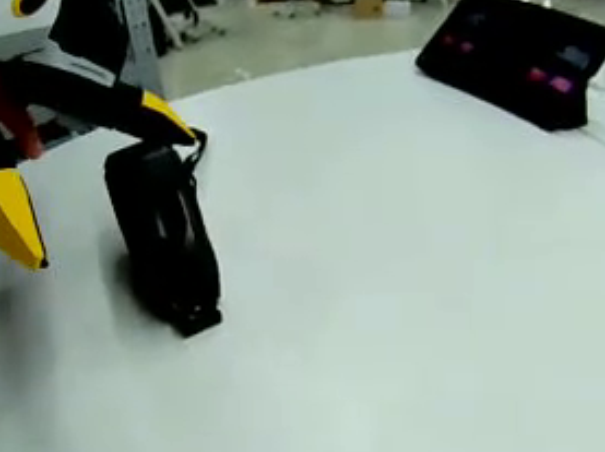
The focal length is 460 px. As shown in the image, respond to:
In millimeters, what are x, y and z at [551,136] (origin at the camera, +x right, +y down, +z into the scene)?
(243, -96, 407)

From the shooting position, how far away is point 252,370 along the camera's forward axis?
0.220 meters

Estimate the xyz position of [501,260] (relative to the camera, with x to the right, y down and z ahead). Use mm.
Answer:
(123, 19, 268)

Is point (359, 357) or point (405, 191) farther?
point (405, 191)

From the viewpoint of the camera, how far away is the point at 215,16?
4.098m

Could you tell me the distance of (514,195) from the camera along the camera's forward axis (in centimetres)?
32.5

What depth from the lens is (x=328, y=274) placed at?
0.271m

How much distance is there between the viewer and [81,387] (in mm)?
220

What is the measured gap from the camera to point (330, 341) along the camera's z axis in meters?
0.230

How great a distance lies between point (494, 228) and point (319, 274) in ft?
0.409

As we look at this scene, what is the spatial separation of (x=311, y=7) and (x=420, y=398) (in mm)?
4370

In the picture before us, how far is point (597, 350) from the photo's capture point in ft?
0.677

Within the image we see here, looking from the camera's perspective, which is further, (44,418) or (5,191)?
(44,418)

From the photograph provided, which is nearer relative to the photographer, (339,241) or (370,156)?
(339,241)

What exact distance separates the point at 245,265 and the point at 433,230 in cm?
12.3

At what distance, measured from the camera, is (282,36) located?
3259 mm

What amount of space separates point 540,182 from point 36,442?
39.2 cm
